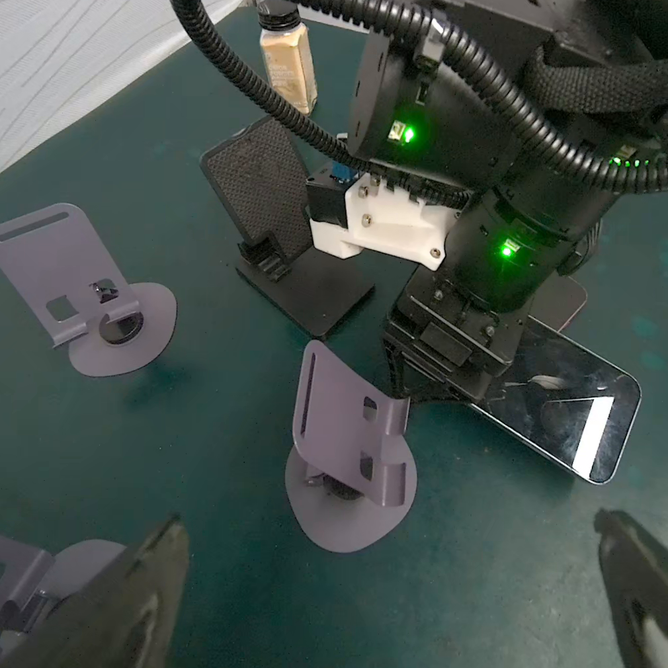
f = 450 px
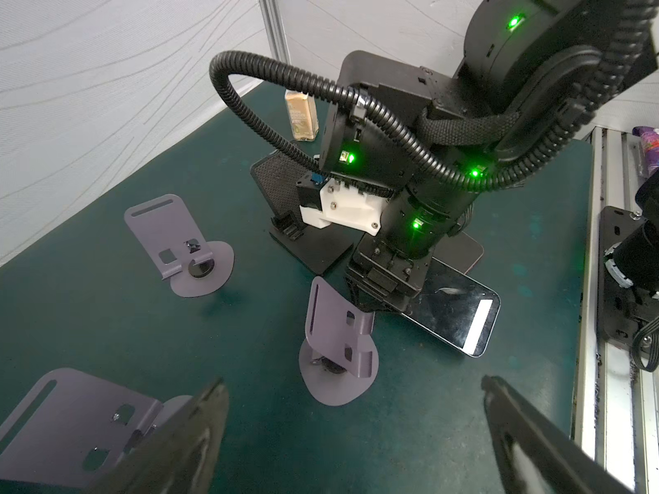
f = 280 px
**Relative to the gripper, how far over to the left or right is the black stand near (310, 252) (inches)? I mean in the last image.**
Left 2.2 inches.

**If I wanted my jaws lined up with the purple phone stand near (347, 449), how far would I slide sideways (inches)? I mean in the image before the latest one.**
Left 0.8 inches.

